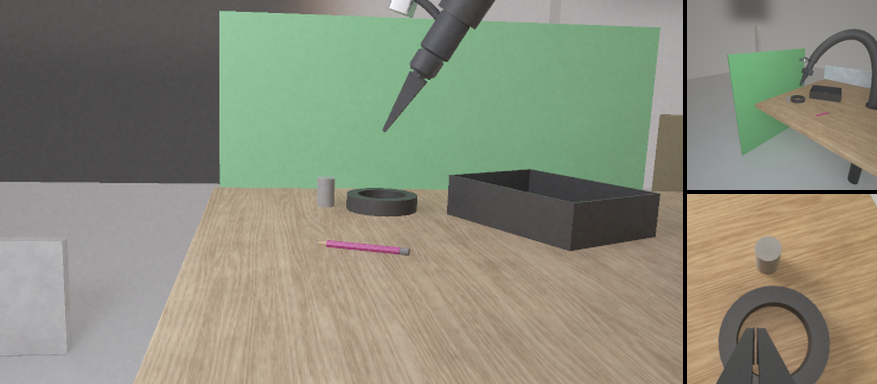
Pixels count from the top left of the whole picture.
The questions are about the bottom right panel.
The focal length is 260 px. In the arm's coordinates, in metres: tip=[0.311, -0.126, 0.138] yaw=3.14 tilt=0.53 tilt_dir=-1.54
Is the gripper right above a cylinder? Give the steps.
Cylinder: at (767, 254)
Spot straight below the gripper: (757, 342)
Gap right in the picture ≈ 0.011 m
Gap up in the picture ≈ 0.084 m
Picture right, in the arm's axes = (cos(yaw), sin(yaw)) = (cos(3.14), sin(3.14)) = (-1.000, 0.002)
Picture up, in the arm's axes = (-sin(yaw), cos(yaw)) = (-0.002, -1.000)
Move = gap right * picture right + gap up * picture up = 0.011 * (-1.000, 0.002) + 0.084 * (-0.002, -1.000) = (-0.011, -0.084) m
New position = tip + move = (0.311, -0.126) + (-0.011, -0.084) = (0.300, -0.210) m
Distance to move = sqrt((-0.011)^2 + (-0.084)^2) = 0.085 m
Lined up (within 0.02 m)? 0.085 >= 0.02, so no
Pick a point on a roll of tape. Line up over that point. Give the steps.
Roll of tape: at (796, 307)
Spot straight below the gripper: (757, 342)
Gap right in the picture ≈ 0.041 m
Gap up in the picture ≈ 0.033 m
Picture right, in the arm's axes = (cos(yaw), sin(yaw)) = (cos(3.14), sin(3.14)) = (-1.000, 0.002)
Picture up, in the arm's axes = (-sin(yaw), cos(yaw)) = (-0.002, -1.000)
Move = gap right * picture right + gap up * picture up = 0.041 * (-1.000, 0.002) + 0.033 * (-0.002, -1.000) = (-0.041, -0.033) m
New position = tip + move = (0.311, -0.126) + (-0.041, -0.033) = (0.270, -0.159) m
Distance to move = sqrt((-0.041)^2 + (-0.033)^2) = 0.053 m
Lined up already (within 0.02 m)? 0.053 >= 0.02, so no
